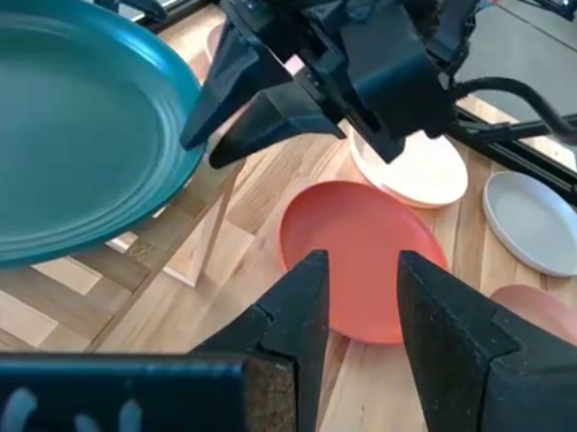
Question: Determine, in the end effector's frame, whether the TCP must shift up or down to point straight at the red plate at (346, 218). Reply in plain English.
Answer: To aim directly at the red plate at (346, 218), the end effector must shift, in its own frame, down.

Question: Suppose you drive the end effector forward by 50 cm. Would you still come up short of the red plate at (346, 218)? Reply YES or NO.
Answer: NO

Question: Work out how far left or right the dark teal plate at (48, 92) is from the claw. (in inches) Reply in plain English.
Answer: Relative to the jaws, the side-to-side position of the dark teal plate at (48, 92) is 7.0 in left.

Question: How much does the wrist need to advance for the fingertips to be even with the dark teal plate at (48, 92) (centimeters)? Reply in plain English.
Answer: The gripper's remaining advance to be level with the dark teal plate at (48, 92) is 16.2 cm.

